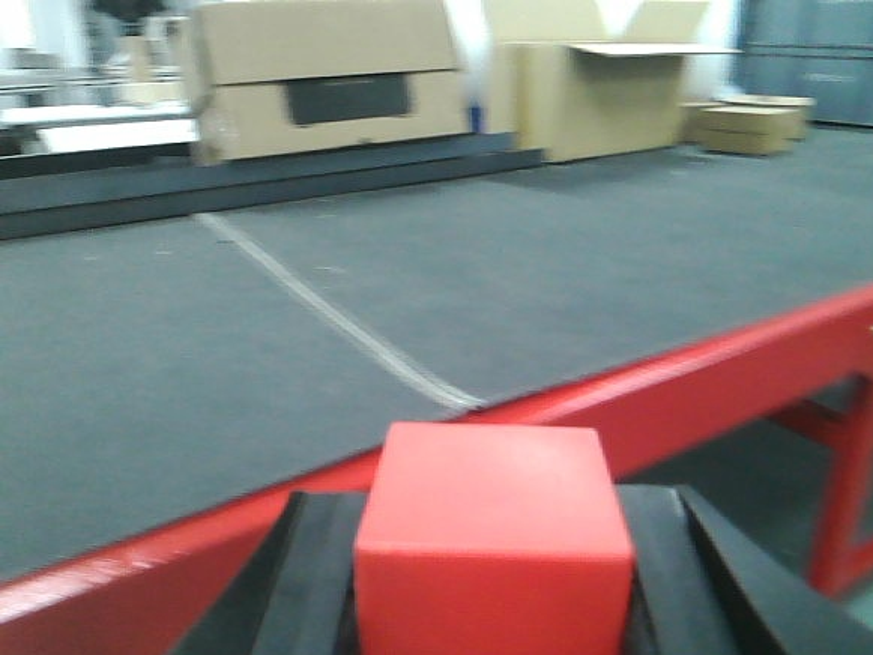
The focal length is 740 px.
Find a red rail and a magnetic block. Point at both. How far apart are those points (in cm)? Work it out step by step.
Red rail: pixel (723, 374), depth: about 77.7 cm
Magnetic block: pixel (493, 550), depth: about 8.7 cm
Offset in the image plane: about 25.2 cm
Depth offset = 77.7 - 8.7 = 69.0 cm
Distance = sqrt(offset in the image plane^2 + depth offset^2) = sqrt(25.2^2 + 69.0^2) = 73.5 cm
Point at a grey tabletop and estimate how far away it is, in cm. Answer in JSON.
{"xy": [181, 362], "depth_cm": 76.9}
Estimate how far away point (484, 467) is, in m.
0.104
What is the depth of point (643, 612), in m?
0.109
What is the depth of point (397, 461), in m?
0.106
